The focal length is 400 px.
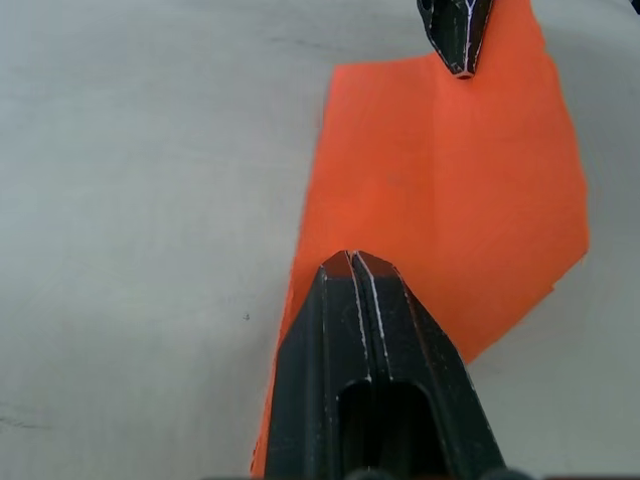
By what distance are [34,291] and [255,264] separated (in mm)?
58

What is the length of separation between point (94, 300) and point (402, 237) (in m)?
0.084

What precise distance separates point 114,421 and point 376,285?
0.066 m

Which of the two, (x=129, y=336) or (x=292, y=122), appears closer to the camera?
(x=129, y=336)

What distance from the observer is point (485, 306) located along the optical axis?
3.76 inches

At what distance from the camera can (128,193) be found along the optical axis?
0.125 metres

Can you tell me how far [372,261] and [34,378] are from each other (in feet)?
0.269

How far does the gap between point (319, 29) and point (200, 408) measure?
0.593 ft

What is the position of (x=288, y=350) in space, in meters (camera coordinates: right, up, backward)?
(-0.005, -0.019, -0.067)

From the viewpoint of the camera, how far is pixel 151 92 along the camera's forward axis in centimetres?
15.6

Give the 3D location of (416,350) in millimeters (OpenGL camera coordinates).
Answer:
(15, -17, -62)

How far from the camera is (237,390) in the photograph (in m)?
0.093

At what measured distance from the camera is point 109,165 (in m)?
0.131

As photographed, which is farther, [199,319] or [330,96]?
[330,96]

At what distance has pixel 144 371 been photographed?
0.310 feet

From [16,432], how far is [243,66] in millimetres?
150

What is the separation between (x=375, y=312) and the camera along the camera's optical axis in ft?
0.219

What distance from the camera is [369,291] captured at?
7.0cm

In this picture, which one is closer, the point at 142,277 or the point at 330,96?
the point at 142,277

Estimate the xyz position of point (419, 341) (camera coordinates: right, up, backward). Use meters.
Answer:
(0.016, -0.016, -0.064)

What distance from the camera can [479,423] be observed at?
57 mm
